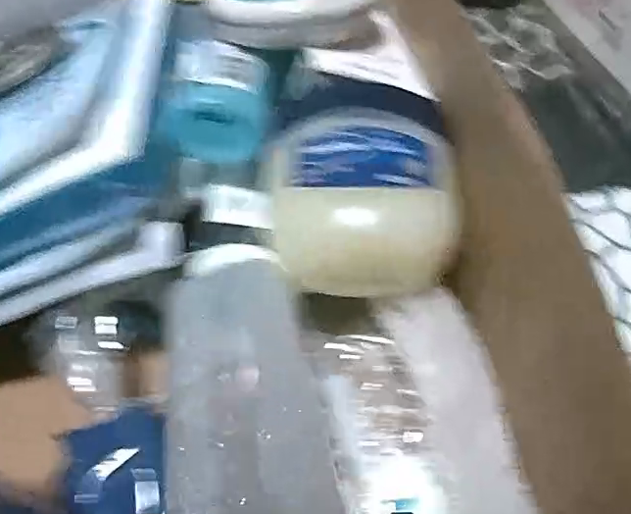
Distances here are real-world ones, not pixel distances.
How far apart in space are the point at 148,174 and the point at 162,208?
1.4 centimetres

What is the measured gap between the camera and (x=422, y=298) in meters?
0.220

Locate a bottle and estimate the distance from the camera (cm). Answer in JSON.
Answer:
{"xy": [257, 507], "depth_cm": 11.1}

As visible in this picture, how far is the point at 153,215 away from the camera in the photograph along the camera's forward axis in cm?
20.4

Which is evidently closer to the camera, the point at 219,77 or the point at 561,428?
the point at 561,428

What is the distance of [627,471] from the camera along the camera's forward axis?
11.6 cm

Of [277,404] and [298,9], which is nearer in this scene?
[277,404]

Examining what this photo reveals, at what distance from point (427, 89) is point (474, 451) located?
0.153 m

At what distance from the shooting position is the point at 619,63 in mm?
326

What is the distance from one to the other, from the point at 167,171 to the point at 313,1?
9.6 centimetres

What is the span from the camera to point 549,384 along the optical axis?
158 mm

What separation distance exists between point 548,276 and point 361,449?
0.291 feet

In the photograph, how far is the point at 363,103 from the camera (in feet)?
0.752

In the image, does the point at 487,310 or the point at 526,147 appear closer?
the point at 526,147

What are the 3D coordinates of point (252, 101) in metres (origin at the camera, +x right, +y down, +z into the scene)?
(-0.023, -0.060, 0.226)

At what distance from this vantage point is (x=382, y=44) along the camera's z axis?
0.278 meters

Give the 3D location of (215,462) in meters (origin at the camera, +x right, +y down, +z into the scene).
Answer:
(-0.021, 0.043, 0.122)

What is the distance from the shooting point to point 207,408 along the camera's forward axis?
5.41 inches
